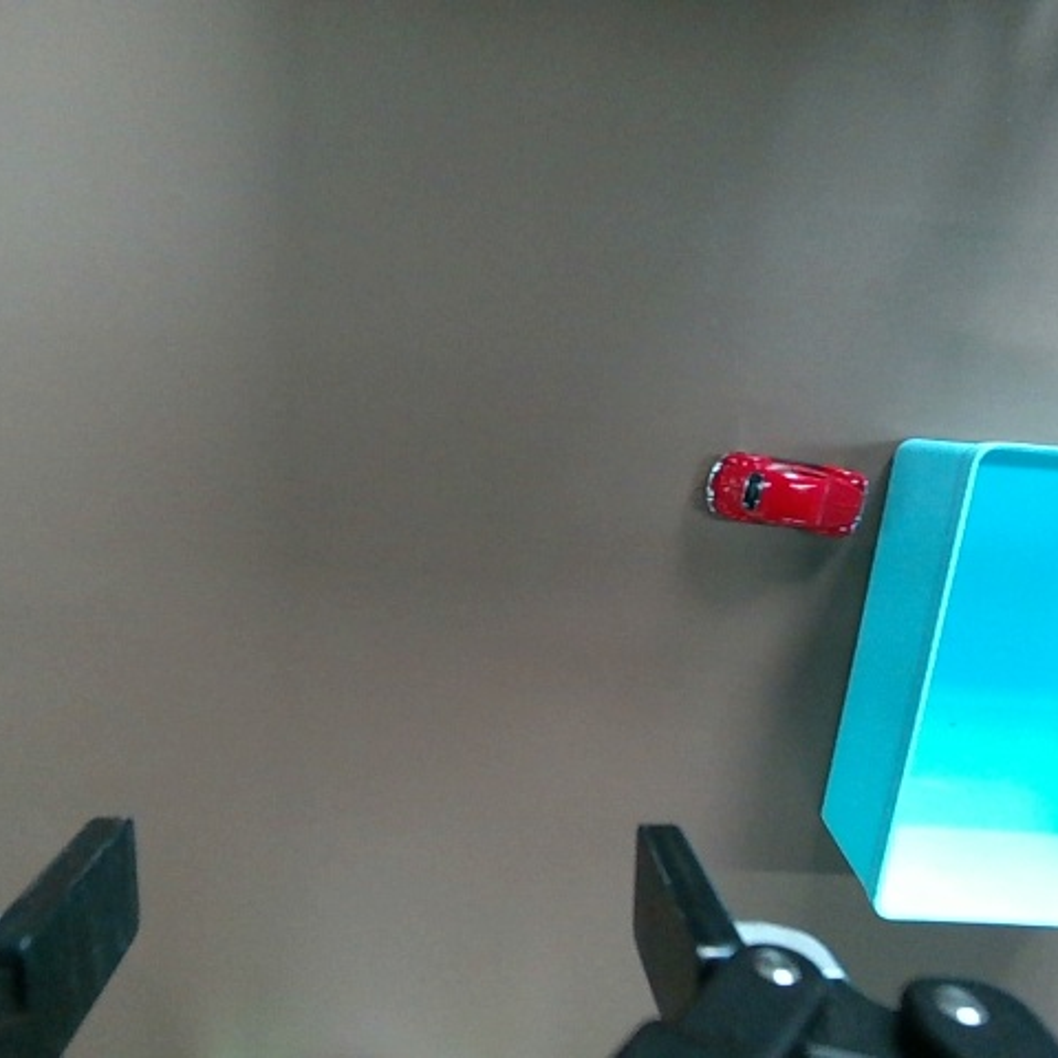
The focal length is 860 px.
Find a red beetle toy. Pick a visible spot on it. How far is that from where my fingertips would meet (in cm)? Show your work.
Where the fingertips would meet: pixel (394, 842), depth ~ 16.4 cm
Red beetle toy: pixel (765, 490), depth ~ 51.4 cm
Forward = object depth - fingertip depth = 51.4 - 16.4 = 35.0 cm
Right of the fingertips ~ 20.1 cm
Down from the fingertips ~ -8.5 cm
Distance = sqrt(forward**2 + right**2 + down**2) = sqrt(35.0**2 + 20.1**2 + (-8.5)**2) = 41.2 cm
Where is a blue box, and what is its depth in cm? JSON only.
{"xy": [990, 761], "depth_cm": 59.0}
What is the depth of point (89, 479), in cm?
52.9
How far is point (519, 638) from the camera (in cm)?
56.8
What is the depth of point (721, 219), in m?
0.506
